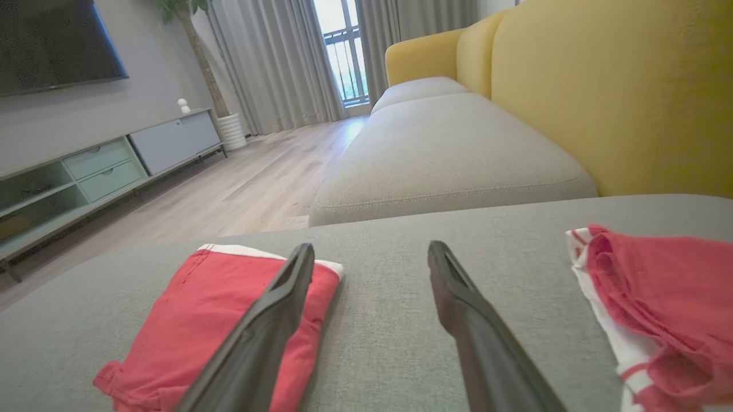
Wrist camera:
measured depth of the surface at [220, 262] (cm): 27
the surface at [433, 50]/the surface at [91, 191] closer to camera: surface at [91, 191]
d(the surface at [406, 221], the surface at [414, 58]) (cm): 248
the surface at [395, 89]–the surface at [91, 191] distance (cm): 209
